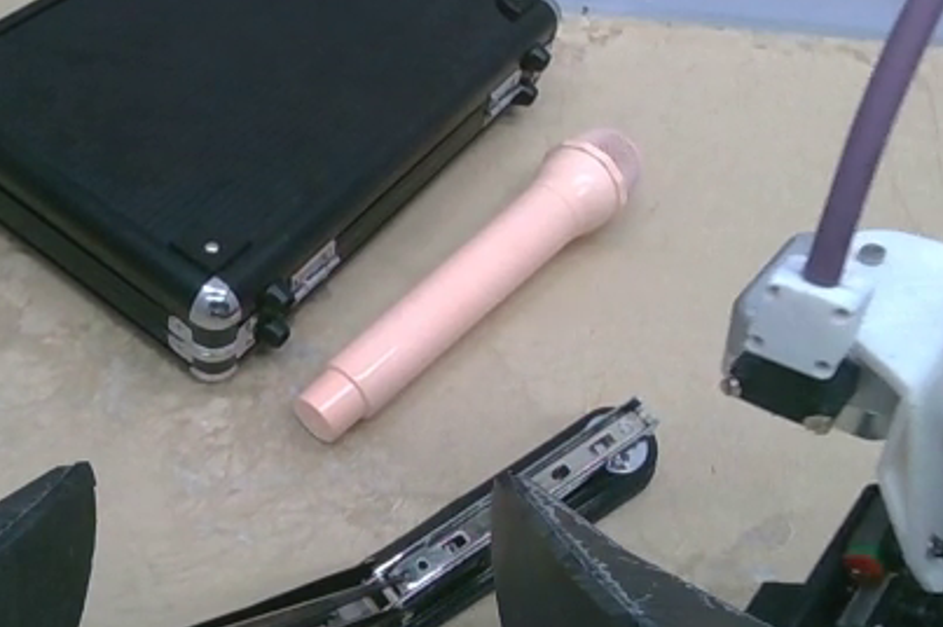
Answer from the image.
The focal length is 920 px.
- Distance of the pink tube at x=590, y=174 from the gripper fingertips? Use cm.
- approximately 35.5 cm
